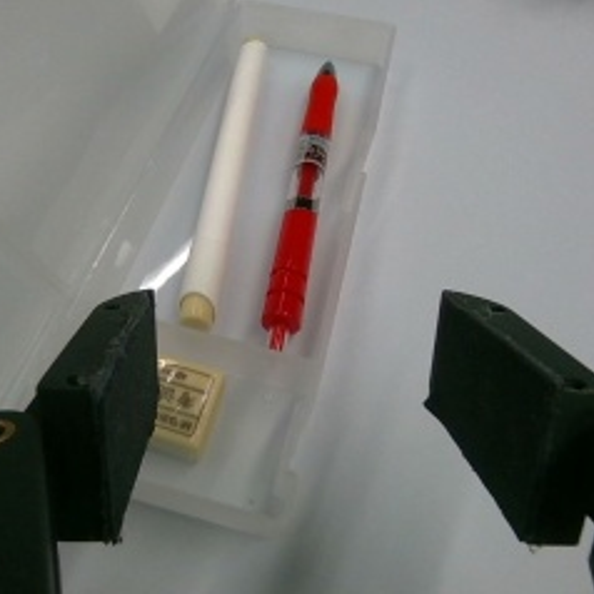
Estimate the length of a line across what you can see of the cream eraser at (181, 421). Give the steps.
Actual size ≈ 2.4 cm
Opposite edges: (175, 454), (193, 366)
Size in the image = √((193 - 175)² + (454 - 366)²) = 90 px
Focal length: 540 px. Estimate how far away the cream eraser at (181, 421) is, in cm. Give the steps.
Distance from the camera = focal length × actual size / size in the image = 540 × 2.4 / 90 = 14.4 cm
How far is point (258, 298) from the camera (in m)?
0.180
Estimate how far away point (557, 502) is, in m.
0.074
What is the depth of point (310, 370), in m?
0.162
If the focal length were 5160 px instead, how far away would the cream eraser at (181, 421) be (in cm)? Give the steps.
Distance from the camera = focal length × actual size / size in the image = 5160 × 2.4 / 90 = 137.6 cm
